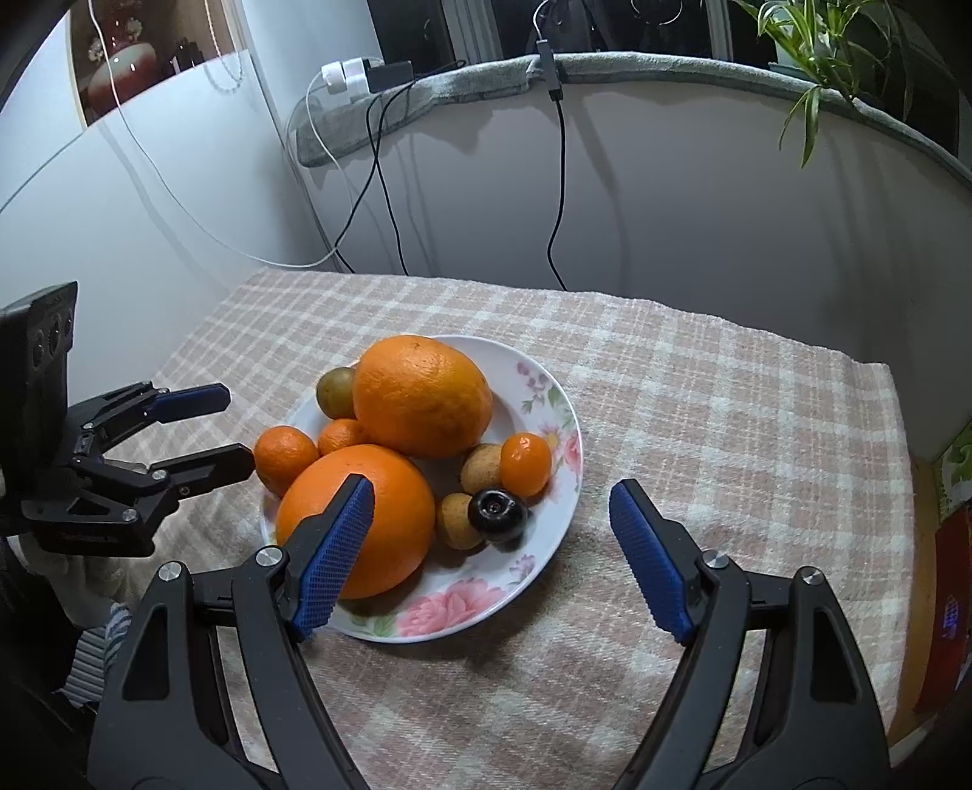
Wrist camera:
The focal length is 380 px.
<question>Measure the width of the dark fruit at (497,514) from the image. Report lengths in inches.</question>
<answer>0.9in wide.</answer>
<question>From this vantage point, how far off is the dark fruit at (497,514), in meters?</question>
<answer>Maybe 0.142m.</answer>
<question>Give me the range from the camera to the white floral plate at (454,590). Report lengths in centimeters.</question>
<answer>Estimated at 14.1cm.</answer>
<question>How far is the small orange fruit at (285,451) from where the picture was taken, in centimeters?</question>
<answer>It's 16.9cm away.</answer>
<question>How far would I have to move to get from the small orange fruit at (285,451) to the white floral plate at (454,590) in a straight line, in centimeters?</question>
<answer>approx 10.8cm</answer>
